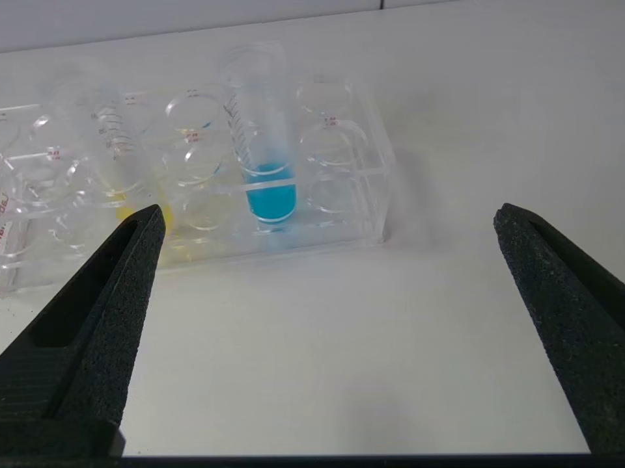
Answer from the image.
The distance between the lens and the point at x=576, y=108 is 0.340 meters.
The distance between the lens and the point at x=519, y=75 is 0.362 meters.
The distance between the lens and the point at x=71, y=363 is 0.067 meters.
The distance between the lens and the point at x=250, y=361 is 0.234 meters.
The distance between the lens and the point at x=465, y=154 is 0.314 meters.
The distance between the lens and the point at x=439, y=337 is 0.242 meters.
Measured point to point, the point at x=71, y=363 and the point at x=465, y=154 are 0.302 meters apart.
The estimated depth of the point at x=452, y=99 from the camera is 0.346 meters.
